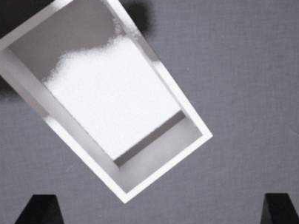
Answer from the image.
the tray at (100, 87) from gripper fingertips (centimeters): 16.0
